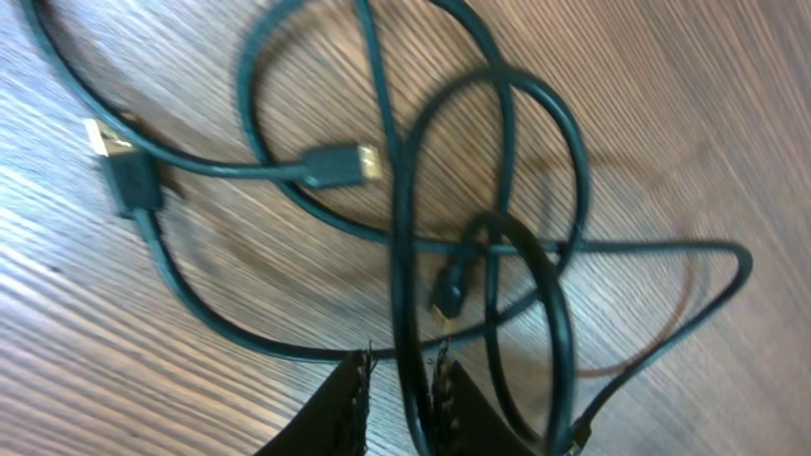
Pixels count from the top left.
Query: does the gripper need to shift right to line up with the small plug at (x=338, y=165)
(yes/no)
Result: No
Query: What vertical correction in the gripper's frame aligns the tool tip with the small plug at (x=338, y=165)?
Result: 2.8 cm up
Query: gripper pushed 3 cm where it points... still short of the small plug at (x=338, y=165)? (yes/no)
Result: Yes
